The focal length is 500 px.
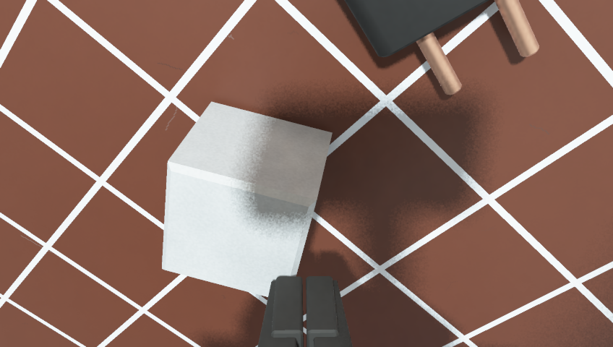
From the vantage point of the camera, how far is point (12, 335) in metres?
0.228

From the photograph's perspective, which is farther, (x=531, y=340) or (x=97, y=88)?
(x=531, y=340)

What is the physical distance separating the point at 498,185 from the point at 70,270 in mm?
161

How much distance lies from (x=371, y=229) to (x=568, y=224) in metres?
0.059

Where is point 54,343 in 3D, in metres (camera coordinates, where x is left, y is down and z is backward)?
(0.114, 0.077, -0.226)

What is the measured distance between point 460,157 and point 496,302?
6.0 cm

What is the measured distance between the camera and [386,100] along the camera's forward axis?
0.453 feet

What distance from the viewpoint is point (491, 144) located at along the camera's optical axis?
5.53 inches

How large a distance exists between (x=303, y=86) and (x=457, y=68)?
41mm

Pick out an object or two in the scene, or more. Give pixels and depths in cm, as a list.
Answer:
- block (241, 198): 11.8 cm

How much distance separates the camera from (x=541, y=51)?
0.125m

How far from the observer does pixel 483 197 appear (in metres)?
0.150

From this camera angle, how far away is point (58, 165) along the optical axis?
0.554 ft

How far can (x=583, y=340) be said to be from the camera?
175mm

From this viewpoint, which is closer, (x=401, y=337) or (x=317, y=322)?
(x=317, y=322)

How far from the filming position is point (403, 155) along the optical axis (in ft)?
0.481

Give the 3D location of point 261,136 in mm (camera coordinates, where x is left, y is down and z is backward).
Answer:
(12, -10, -135)

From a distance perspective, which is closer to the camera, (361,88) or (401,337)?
(361,88)
